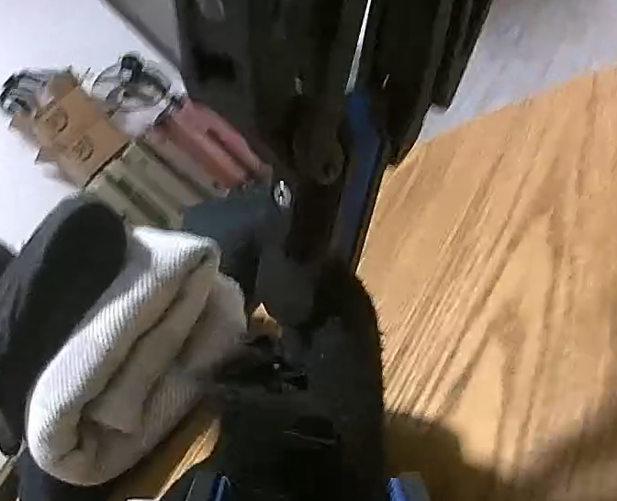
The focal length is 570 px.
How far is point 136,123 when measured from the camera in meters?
2.98

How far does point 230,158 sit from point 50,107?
3.360ft

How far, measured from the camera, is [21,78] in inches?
109.72

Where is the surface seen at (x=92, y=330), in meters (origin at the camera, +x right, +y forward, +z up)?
(-0.149, 0.370, -0.052)

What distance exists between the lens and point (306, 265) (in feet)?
0.48

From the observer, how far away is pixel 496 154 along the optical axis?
39.5cm

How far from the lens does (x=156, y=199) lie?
2.90 meters

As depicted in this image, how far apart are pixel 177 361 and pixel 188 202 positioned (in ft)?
8.83

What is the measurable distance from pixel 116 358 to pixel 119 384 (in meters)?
0.02

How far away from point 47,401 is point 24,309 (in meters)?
0.07

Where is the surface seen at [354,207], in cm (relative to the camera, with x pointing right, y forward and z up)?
(1.2, 14.3, 1.1)

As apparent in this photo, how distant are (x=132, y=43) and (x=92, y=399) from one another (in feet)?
11.70

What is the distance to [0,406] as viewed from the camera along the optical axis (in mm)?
374

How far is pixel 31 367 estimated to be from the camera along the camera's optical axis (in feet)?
1.22

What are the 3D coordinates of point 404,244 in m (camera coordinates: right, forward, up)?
(0.065, 0.384, 0.005)

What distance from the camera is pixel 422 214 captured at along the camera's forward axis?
0.40 meters

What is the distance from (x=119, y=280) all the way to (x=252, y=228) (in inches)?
5.28

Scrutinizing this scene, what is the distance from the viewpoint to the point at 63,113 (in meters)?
2.77
